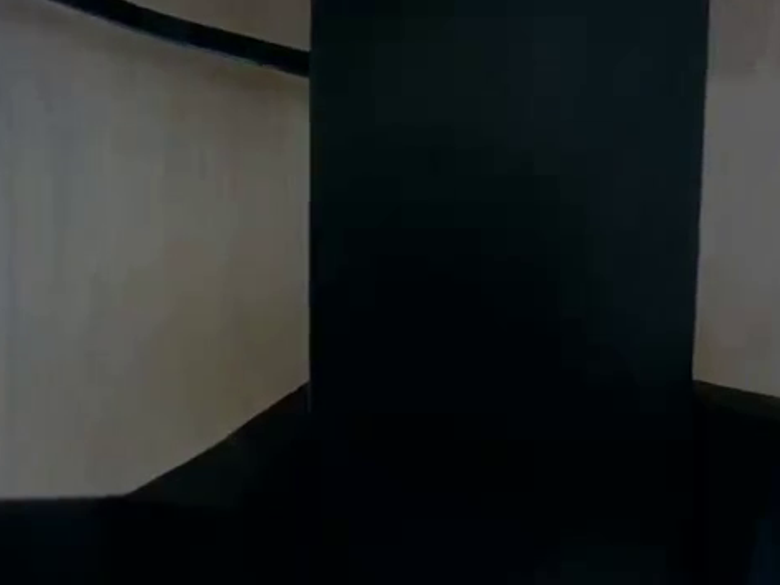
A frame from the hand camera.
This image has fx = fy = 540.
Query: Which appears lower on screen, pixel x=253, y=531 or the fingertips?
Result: Pixel x=253, y=531.
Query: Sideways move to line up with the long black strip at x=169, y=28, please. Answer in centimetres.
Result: 6.9 cm left.
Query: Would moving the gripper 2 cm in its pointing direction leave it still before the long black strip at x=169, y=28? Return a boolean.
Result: True
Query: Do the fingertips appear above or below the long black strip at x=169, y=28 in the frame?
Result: Below.
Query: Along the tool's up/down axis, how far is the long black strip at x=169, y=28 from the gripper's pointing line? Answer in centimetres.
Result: 7.0 cm up.
